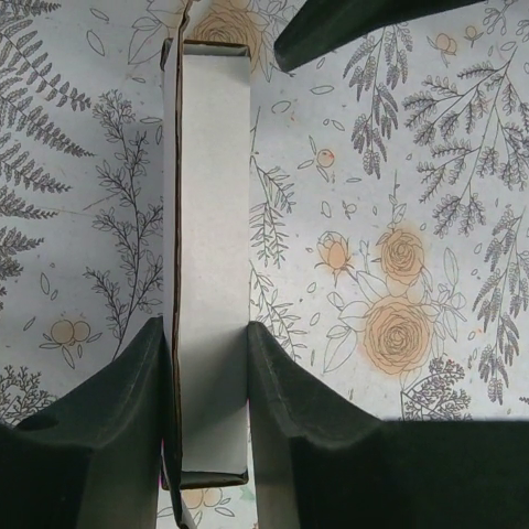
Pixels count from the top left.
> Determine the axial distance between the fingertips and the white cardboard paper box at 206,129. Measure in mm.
37 millimetres.
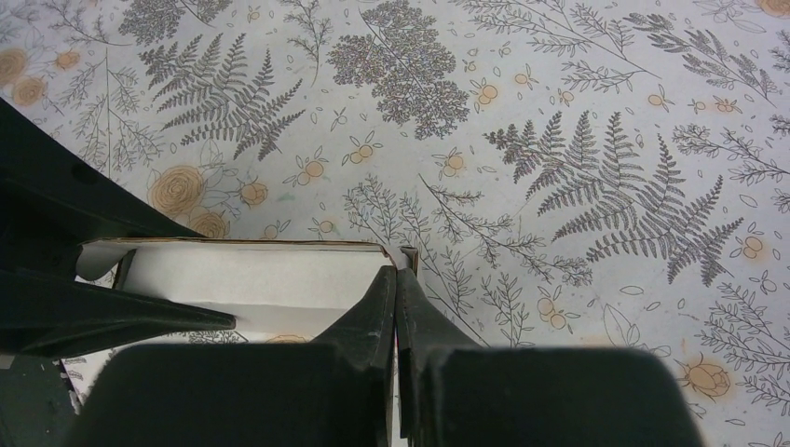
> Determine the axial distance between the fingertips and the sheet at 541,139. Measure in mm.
133 millimetres.
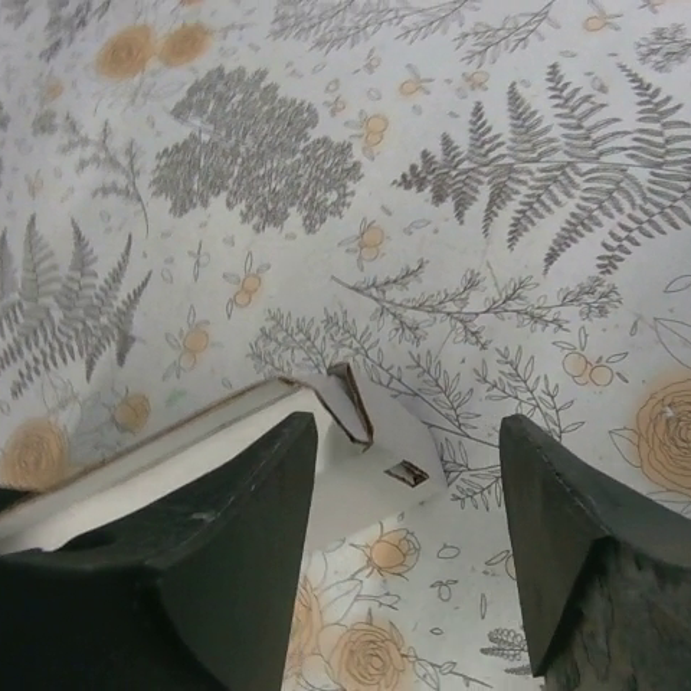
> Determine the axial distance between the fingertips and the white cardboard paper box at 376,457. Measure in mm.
15 millimetres.
